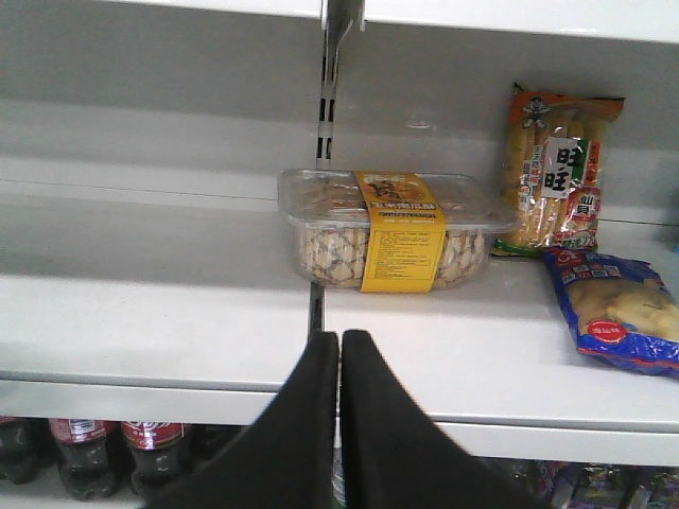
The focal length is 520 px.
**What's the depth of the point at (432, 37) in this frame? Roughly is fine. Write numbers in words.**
sixty centimetres

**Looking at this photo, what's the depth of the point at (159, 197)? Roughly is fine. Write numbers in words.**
sixty-nine centimetres

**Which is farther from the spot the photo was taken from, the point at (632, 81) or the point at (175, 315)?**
the point at (632, 81)

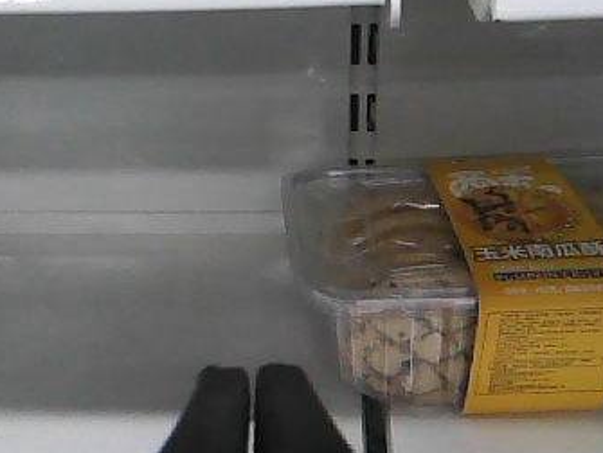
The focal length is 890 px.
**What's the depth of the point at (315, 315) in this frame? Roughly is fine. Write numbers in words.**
fifty-six centimetres

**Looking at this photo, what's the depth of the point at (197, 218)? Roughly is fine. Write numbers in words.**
sixty-four centimetres

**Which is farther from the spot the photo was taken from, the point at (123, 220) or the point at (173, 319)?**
the point at (123, 220)

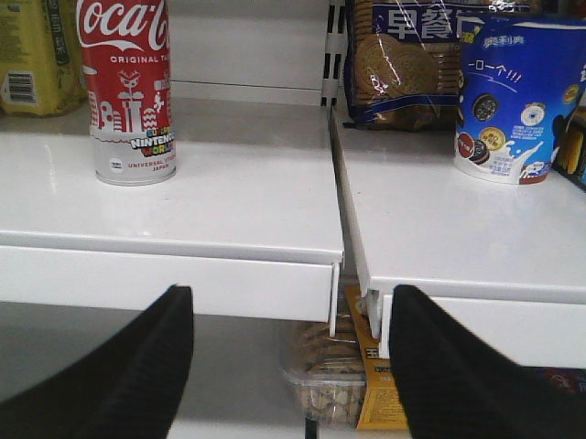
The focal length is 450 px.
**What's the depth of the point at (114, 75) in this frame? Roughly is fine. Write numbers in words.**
twenty-six centimetres

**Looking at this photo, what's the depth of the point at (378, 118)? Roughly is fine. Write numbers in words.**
forty-two centimetres

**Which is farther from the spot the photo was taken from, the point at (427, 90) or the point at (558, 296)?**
the point at (427, 90)

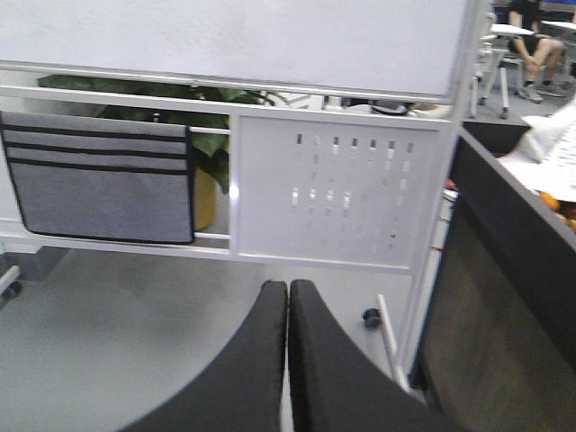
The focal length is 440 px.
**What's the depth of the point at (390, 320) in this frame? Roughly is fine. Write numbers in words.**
one hundred forty-five centimetres

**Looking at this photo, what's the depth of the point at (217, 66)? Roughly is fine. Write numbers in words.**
eighty-six centimetres

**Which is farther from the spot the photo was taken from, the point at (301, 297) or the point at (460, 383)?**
the point at (460, 383)

